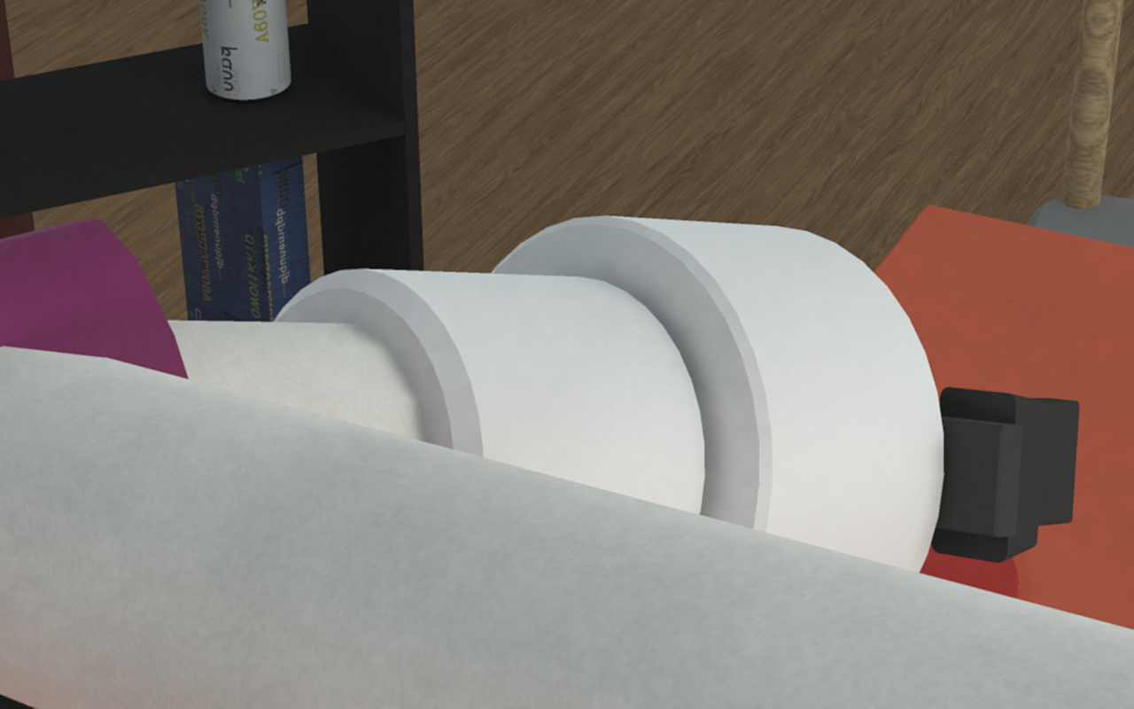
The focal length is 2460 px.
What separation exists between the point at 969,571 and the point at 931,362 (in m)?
0.126

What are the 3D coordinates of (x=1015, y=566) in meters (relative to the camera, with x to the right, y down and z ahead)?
(0.133, 0.063, 0.728)

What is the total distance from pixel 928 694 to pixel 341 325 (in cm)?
17.0

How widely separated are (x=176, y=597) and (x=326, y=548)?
0.065ft

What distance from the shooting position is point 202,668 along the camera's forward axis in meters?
0.260

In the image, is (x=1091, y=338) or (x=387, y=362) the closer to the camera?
(x=387, y=362)

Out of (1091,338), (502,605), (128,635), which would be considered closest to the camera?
(502,605)

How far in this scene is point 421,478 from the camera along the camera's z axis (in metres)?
0.259

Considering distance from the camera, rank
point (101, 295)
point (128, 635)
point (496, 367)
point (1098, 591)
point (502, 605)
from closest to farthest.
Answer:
point (502, 605)
point (128, 635)
point (101, 295)
point (496, 367)
point (1098, 591)

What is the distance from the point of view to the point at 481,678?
0.776ft

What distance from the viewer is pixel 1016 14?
3249 millimetres

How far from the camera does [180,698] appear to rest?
0.263 metres

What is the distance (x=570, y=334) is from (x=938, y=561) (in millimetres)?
378

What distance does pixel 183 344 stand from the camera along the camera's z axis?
0.338 meters

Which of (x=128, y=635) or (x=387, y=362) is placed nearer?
(x=128, y=635)

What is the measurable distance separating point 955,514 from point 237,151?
43.66 inches

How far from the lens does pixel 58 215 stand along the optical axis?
9.090ft

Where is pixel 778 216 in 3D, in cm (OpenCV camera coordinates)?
(23.7, -15.5, 276.1)

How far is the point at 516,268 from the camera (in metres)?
0.421

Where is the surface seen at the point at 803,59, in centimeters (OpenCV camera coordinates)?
(30.2, -37.5, 312.7)

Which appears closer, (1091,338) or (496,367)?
(496,367)

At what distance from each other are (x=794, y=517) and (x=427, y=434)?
0.064m

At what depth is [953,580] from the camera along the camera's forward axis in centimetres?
72.3
